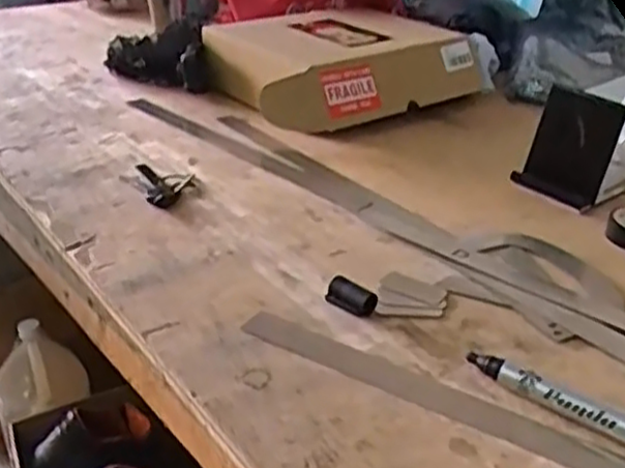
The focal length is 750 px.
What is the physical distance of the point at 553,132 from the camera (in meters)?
0.694

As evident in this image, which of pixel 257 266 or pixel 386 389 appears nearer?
pixel 386 389

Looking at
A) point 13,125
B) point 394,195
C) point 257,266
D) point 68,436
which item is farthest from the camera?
point 68,436

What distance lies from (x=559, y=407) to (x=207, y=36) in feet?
1.923

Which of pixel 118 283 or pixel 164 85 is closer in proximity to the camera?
pixel 118 283

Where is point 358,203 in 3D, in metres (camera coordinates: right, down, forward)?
(0.040, -0.027, 0.653)

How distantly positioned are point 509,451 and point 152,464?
2.536 ft

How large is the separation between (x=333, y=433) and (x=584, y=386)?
167mm

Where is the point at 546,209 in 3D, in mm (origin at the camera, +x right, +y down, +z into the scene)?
(209, -22, 668)

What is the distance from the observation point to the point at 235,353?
0.486 m

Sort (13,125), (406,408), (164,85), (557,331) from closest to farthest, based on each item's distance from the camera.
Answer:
(406,408), (557,331), (13,125), (164,85)

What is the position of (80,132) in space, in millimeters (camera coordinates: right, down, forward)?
(-238, -104, 773)

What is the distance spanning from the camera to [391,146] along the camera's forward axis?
0.765 metres

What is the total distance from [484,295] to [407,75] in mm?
354

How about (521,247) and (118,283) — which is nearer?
(118,283)

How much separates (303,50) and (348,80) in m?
0.096

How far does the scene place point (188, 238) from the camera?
59.8 cm

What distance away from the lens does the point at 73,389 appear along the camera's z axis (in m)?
1.269

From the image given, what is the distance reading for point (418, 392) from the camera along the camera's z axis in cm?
46.5

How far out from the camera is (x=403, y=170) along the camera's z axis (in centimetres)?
71.8

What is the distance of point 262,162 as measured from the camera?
744mm

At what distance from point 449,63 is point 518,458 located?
542mm

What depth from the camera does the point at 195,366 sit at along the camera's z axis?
0.478m
